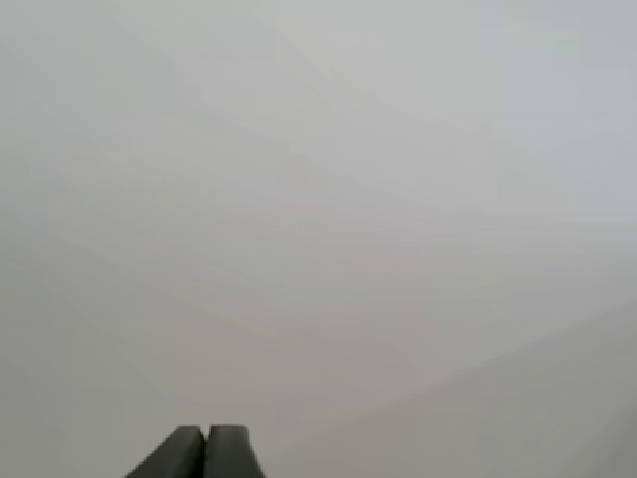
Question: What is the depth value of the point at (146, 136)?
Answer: 41.7 cm

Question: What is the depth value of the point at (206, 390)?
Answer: 45.5 cm

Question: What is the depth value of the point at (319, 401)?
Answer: 47.1 cm

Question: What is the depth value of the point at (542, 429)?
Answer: 50.5 cm

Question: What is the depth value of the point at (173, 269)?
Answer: 43.5 cm

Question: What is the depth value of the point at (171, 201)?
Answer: 42.7 cm

